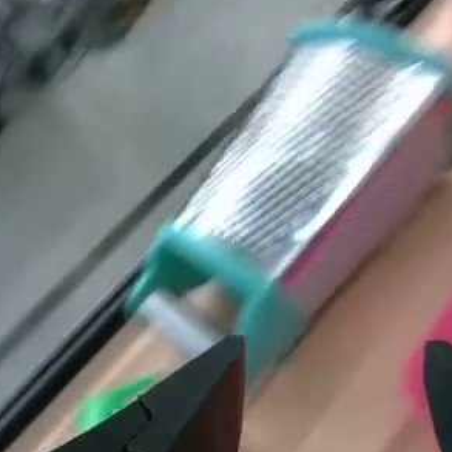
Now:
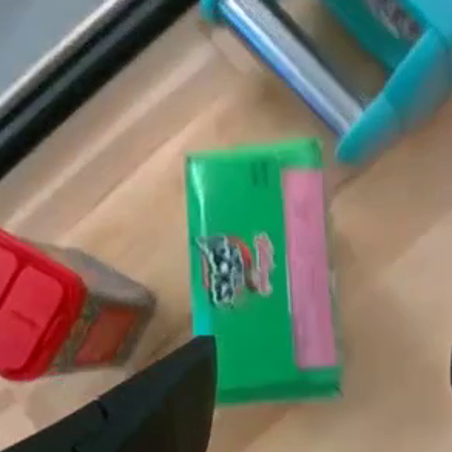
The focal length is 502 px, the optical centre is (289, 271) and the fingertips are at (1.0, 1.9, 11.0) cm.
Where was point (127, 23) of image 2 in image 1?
[92, 327]
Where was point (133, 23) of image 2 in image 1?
[94, 328]
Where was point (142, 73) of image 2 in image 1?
[109, 355]
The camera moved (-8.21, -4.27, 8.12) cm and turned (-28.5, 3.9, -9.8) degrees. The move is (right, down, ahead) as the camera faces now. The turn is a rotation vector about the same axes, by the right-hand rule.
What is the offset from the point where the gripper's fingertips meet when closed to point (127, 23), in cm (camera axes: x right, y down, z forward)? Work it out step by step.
Match in image 1: (92, 327)
Lens distortion: small
With the camera's turn undone = (92, 327) rotated by (28.5, -3.9, 9.8) degrees = (46, 21)
Shift in x = 46 - 127 = -81 px
Pixels from centre = 46 - 289 = -243 px
Depth = (focal length * move right - pixels from centre * move ahead) / shift = (502 * (-8.21) - (-243) * 8.12) / (-81) = (-4121.42 - (-1973.16)) / (-81) = -2148.26 / (-81) = 26.5 cm
Right of the camera ~ -8.7 cm
Down from the camera ~ -13.2 cm
Offset = (right, down, depth) - fingertips = (-8.7, -13.2, 26.5) - (1.0, 1.9, 11.0) = (-9.7, -15.1, 15.5) cm
Is that point where the fingertips would close? no
